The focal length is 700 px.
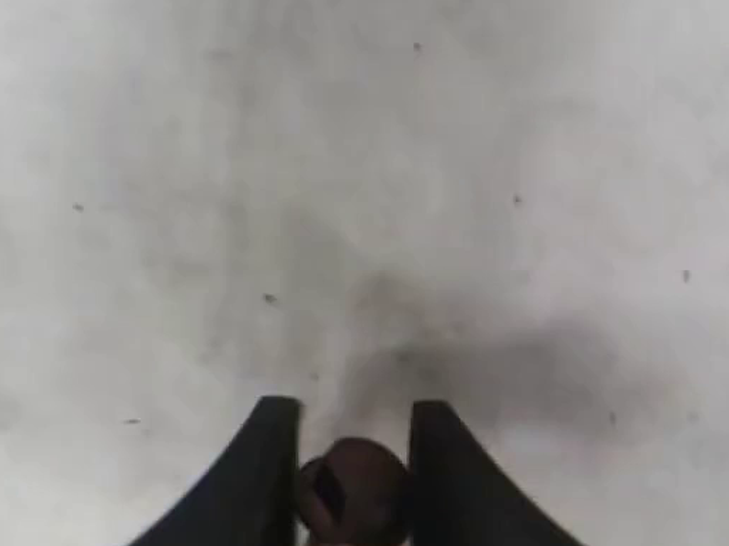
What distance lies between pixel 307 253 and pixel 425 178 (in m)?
0.029

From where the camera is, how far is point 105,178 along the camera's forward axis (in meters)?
0.150

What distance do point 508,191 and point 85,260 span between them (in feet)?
0.300

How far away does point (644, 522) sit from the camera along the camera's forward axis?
0.475 feet

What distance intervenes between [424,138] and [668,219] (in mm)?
49

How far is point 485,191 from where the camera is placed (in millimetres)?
139

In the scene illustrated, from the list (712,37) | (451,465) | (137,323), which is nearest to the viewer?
(451,465)

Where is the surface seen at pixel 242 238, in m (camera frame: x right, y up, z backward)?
(-0.026, 0.007, -0.147)

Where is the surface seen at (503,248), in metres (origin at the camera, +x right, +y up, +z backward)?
(0.028, 0.005, -0.140)

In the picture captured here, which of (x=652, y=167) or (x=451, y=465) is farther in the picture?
(x=652, y=167)

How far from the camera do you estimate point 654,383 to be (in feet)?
0.457

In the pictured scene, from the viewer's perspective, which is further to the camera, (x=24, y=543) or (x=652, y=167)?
(x=24, y=543)

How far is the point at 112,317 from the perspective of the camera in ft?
0.503

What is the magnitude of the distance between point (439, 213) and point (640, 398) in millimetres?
53

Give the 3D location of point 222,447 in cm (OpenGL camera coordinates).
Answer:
(-3.1, -3.8, -15.5)

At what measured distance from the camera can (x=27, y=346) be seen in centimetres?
15.8

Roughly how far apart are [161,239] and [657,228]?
10.0 centimetres

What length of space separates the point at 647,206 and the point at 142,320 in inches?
4.16

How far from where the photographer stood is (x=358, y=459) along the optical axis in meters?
0.109

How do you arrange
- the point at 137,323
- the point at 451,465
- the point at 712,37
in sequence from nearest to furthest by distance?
the point at 451,465 → the point at 712,37 → the point at 137,323

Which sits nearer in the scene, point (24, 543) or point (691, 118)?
point (691, 118)

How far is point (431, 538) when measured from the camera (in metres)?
0.097

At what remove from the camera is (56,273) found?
0.508 ft
